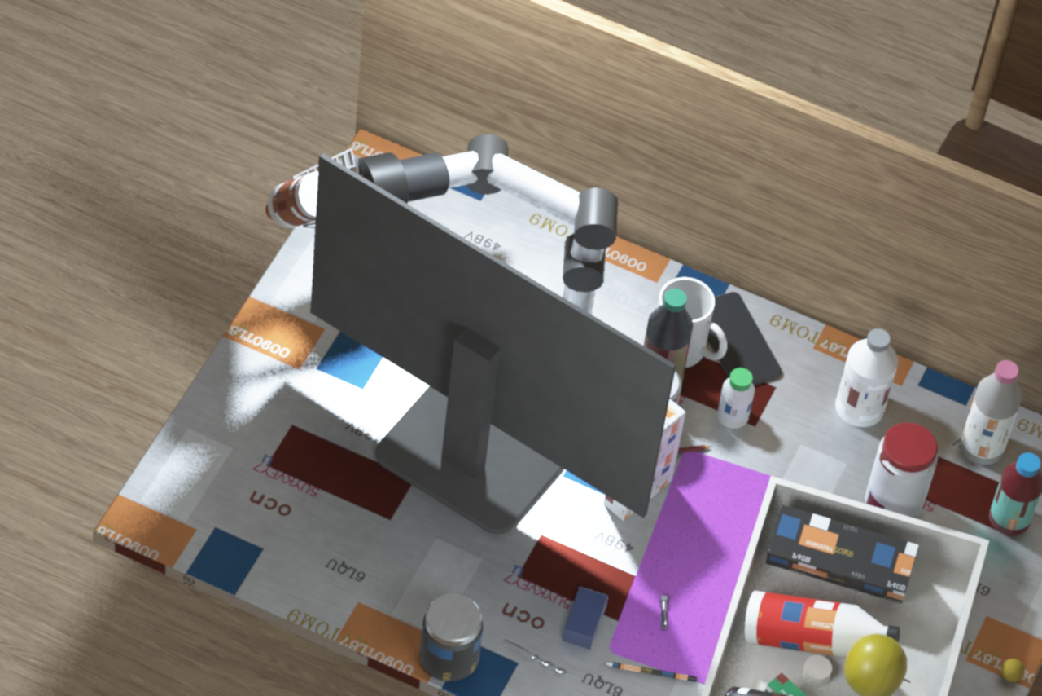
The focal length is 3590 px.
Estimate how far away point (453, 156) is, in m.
4.846
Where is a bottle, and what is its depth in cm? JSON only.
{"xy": [1017, 495], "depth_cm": 476.8}
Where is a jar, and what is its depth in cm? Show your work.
Location: (903, 469)
Opposite edges: (891, 511), (917, 423)
Span in pixels = sqrt((917 - 891)^2 + (511 - 423)^2) = 92 px
Real span: about 12.6 cm
Depth = focal length * real span / span in pixels = 3590 * 12.6 / 92 = 491.7 cm
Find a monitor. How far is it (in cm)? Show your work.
Location: (483, 362)
Opposite edges: (311, 286), (651, 490)
Span in pixels = sqrt((651 - 311)^2 + (490 - 286)^2) = 397 px
Real span: about 54.3 cm
Depth = focal length * real span / span in pixels = 3590 * 54.3 / 397 = 491.0 cm
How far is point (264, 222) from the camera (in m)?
6.221
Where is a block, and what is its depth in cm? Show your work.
Location: (584, 618)
Opposite edges: (575, 645), (594, 591)
Span in pixels = sqrt((594 - 575)^2 + (645 - 591)^2) = 57 px
Real span: about 7.7 cm
Depth = focal length * real span / span in pixels = 3590 * 7.7 / 57 = 485.0 cm
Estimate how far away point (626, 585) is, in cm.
474.7
